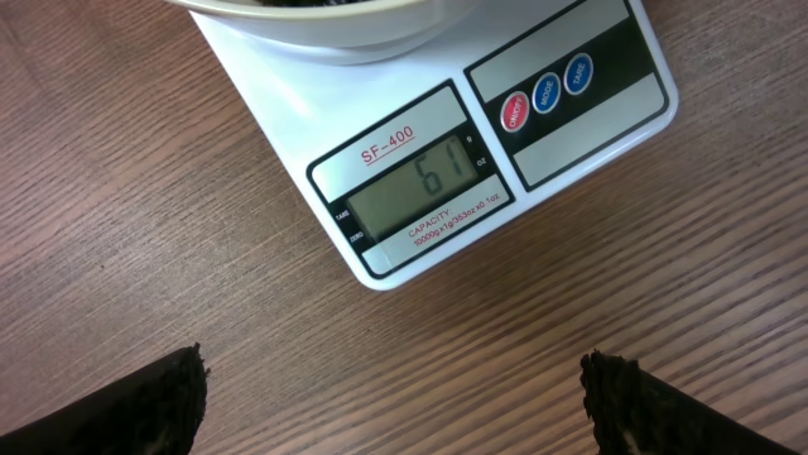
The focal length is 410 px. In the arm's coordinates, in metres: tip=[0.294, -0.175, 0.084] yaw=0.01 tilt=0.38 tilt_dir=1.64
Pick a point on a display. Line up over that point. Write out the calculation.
Display: pixel (438, 171)
Spot straight below the gripper: (409, 287)
Error right in the image: about 0.012 m
Error up in the image: about 0.052 m
Image right, in the arm's axes = (cos(yaw), sin(yaw)) = (cos(0.01), sin(0.01)) = (1.000, 0.010)
Image up, in the arm's axes = (-sin(yaw), cos(yaw)) = (-0.010, 1.000)
Move = error right * image right + error up * image up = 0.012 * (1.000, 0.010) + 0.052 * (-0.010, 1.000) = (0.011, 0.052) m
New position = tip + move = (0.294, -0.175) + (0.011, 0.052) = (0.305, -0.123) m
Distance to move = sqrt(0.011^2 + 0.052^2) = 0.053 m
Lined up before moving (within 0.02 m)? 0.053 >= 0.02, so no
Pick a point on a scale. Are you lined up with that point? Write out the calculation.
Scale: pixel (431, 139)
Spot straight below the gripper: (409, 287)
Error right in the image: about 0.009 m
Error up in the image: about 0.064 m
Image right, in the arm's axes = (cos(yaw), sin(yaw)) = (cos(0.01), sin(0.01)) = (1.000, 0.010)
Image up, in the arm's axes = (-sin(yaw), cos(yaw)) = (-0.010, 1.000)
Move = error right * image right + error up * image up = 0.009 * (1.000, 0.010) + 0.064 * (-0.010, 1.000) = (0.008, 0.064) m
New position = tip + move = (0.294, -0.175) + (0.008, 0.064) = (0.302, -0.111) m
Distance to move = sqrt(0.008^2 + 0.064^2) = 0.064 m
Lined up (within 0.02 m)? 0.064 >= 0.02, so no
